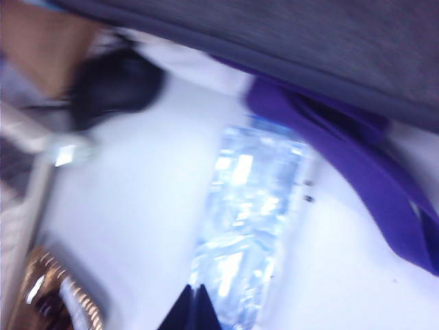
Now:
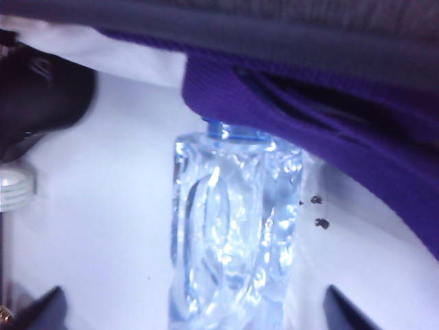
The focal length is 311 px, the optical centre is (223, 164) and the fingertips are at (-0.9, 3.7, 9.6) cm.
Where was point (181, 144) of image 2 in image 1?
[232, 129]
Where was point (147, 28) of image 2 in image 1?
[246, 61]
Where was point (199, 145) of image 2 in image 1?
[247, 132]
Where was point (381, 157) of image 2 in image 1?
[350, 148]
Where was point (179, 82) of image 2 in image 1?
[236, 92]
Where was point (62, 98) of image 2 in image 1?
[140, 89]
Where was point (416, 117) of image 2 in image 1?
[370, 126]
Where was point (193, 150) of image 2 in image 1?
[242, 134]
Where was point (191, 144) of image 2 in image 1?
[239, 129]
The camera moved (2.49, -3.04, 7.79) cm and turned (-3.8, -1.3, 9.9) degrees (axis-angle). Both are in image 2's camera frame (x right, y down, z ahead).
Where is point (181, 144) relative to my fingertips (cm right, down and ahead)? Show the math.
In image 1: (232, 129)
Lens distortion: small
With the camera's turn undone = (232, 129) rotated by (3.8, 1.3, -9.9) degrees = (231, 106)
Shift in x = 231 − 181 = 50 px
Pixels from centre = 231 − 223 = 8 px
Depth = (focal length × move right − pixels from centre × move ahead) / shift = (311 × 2.49 − 8 × 7.79) / 50 = (774.39 − 62.32) / 50 = 712.07 / 50 = 14.2 cm
Right of the camera = (x − centre x) × depth / focal length = (181 − 223) × 14.2 / 311 = -1.9 cm
Down from the camera = (y − centre y) × depth / focal length = (144 − 164) × 14.2 / 311 = -0.9 cm
From the fingertips = (right, down, depth) − fingertips = (-1.9, -0.9, 14.2) − (-0.9, 3.7, 9.6) = (-1.0, -4.6, 4.6) cm
Between the fingers? no
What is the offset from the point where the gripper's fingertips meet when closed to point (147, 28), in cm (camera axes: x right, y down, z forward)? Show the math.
In image 1: (246, 61)
Lens distortion: small
With the camera's turn undone = (246, 61) rotated by (3.8, 1.3, -9.9) degrees = (233, 34)
Shift in x = 233 − 147 = 86 px
Pixels from centre = 233 − 223 = 10 px
Depth = (focal length × move right − pixels from centre × move ahead) / shift = (311 × 2.49 − 10 × 7.79) / 86 = (774.39 − 77.9) / 86 = 696.49 / 86 = 8.1 cm
Right of the camera = (x − centre x) × depth / focal length = (147 − 223) × 8.1 / 311 = -2.0 cm
Down from the camera = (y − centre y) × depth / focal length = (28 − 164) × 8.1 / 311 = -3.5 cm
From the fingertips = (right, down, depth) − fingertips = (-2.0, -3.5, 8.1) − (-0.9, 3.7, 9.6) = (-1.1, -7.2, -1.5) cm
Between the fingers? no
